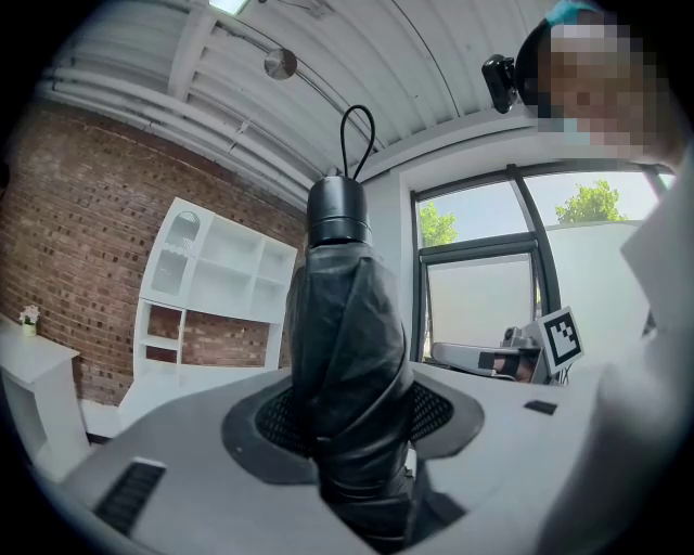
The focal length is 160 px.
Kindly provide the distance between pixel (234, 257) and pixel (488, 205). In millimetres, please. Tell me briefly. -> ~2085 mm
Would pixel (488, 205) be more than 2000 mm from the camera in this shot? (yes/no) -> No
Taking 700 mm as the threshold, is pixel (200, 285) beyond it from the camera? (yes/no) -> Yes
Tell me the distance from the camera to pixel (234, 257). In millimetres, please. Tell me briefly. -> Somewhere near 1162 mm.
Work out how far pixel (419, 152) is from the camera's viewpoint. In millimetres, please. Answer in a sentence. -> Its depth is about 1086 mm.
Which lies at a shorter distance from the camera: pixel (418, 358) or pixel (258, 189)? Tell me briefly. -> Looks like pixel (418, 358).
Along the viewing direction, how far away is pixel (275, 368)? In millimetres, please. Answer in a sentence. -> Pixel (275, 368) sits about 1109 mm away.
